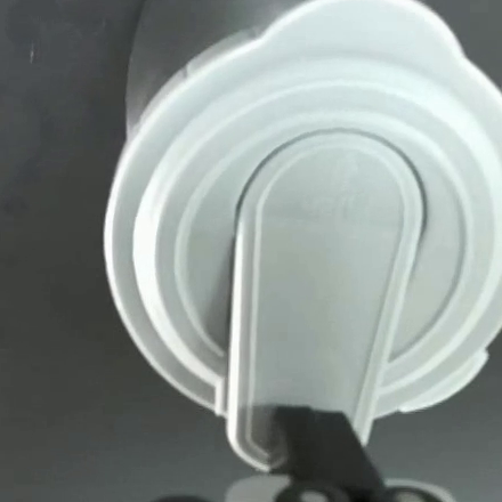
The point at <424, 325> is 0.238 m above the work surface.
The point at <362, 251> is 0.243 m above the work surface.
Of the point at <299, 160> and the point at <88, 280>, the point at <88, 280> is lower.
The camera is 0.400 m above the work surface.
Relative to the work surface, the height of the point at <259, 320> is 0.245 m.
